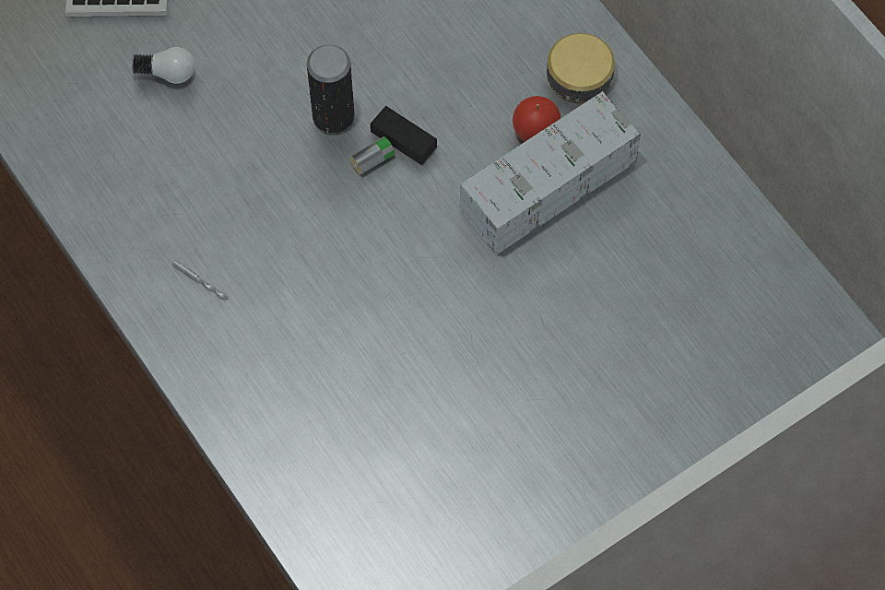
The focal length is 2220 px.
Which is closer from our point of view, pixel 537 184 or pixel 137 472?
pixel 537 184

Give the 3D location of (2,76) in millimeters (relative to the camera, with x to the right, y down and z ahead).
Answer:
(-560, -278, 2828)

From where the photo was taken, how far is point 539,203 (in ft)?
8.776

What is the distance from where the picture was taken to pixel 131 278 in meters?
2.706

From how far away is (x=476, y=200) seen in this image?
8.757 ft

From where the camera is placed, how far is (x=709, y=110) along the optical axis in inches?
126.16

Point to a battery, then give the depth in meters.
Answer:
[372,155], 2.750 meters

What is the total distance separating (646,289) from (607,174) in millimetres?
156

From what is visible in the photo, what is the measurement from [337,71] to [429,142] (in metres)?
0.160

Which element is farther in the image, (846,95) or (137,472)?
(137,472)

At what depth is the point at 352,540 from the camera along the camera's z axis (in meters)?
2.563

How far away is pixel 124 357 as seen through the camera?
3.644 meters

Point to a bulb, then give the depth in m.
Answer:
(166,64), 2.787 m

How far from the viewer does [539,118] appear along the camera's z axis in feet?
8.982

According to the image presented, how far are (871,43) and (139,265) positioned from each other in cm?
92.7

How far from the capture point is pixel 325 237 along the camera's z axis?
8.955 feet

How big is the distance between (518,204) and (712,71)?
1.893 ft

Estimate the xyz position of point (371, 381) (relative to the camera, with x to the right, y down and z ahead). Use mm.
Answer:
(-84, 103, 2648)

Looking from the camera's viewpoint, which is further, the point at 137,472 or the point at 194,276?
the point at 137,472
